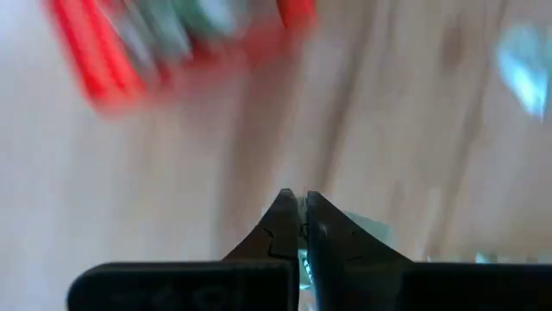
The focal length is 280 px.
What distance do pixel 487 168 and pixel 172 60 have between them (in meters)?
0.26

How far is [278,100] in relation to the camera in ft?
0.72

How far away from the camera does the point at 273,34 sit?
21.4cm

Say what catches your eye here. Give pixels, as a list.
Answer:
- pale green-white packet (373, 231)

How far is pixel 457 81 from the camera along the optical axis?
211 mm

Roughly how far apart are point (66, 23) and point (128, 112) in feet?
0.24

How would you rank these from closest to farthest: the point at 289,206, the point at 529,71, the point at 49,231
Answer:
the point at 289,206 < the point at 529,71 < the point at 49,231

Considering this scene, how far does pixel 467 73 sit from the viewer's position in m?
0.21

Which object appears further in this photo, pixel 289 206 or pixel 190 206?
pixel 190 206

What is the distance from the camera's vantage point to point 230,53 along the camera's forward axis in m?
0.22

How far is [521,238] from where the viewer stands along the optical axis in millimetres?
215

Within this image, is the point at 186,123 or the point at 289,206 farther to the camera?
the point at 186,123

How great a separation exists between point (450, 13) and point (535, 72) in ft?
0.25

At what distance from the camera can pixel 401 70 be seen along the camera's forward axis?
0.696ft

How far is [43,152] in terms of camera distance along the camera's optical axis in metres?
0.23

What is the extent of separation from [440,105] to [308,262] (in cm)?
18.1

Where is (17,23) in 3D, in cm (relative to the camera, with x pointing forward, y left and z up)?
(22.4, 21.0, 10.9)

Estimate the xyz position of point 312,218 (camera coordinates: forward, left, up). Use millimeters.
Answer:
(85, -11, -18)
